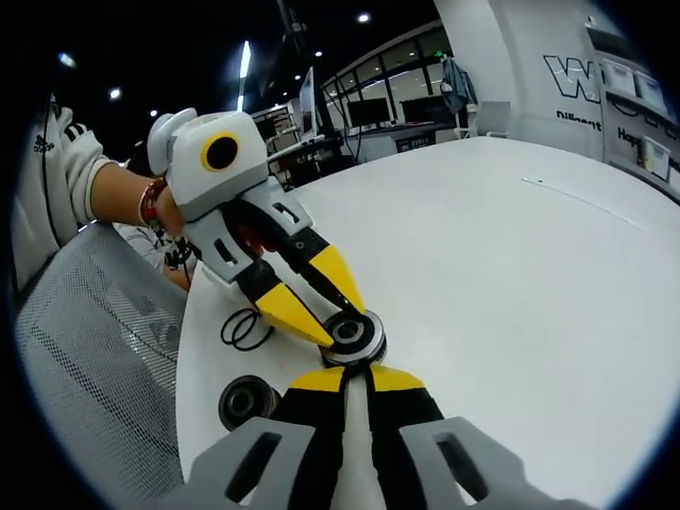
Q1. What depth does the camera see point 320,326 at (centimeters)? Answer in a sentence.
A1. The distance from the camera to point 320,326 is 12.1 cm.

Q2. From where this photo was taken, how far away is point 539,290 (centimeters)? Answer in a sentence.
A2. In camera coordinates, point 539,290 has a depth of 12.7 cm.

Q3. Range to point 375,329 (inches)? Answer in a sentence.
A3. The range from the camera to point 375,329 is 4.9 in.

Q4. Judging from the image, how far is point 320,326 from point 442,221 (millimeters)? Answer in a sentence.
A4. The distance from point 320,326 to point 442,221 is 195 mm.

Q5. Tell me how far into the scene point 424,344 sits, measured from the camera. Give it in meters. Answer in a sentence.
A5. Point 424,344 is at a depth of 0.128 m.

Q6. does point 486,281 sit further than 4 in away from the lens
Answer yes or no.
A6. Yes

